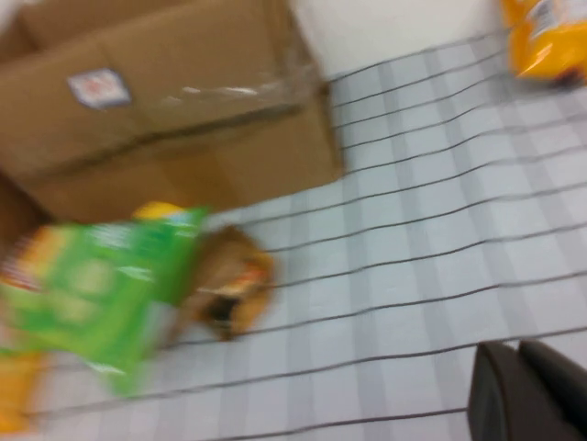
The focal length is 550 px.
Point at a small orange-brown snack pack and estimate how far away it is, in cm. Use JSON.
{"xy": [231, 291], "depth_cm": 40.1}
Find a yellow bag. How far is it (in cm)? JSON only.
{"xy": [548, 28], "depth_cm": 44.3}
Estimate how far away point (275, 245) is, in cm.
46.8
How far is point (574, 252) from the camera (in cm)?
36.8
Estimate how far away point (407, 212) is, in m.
0.446
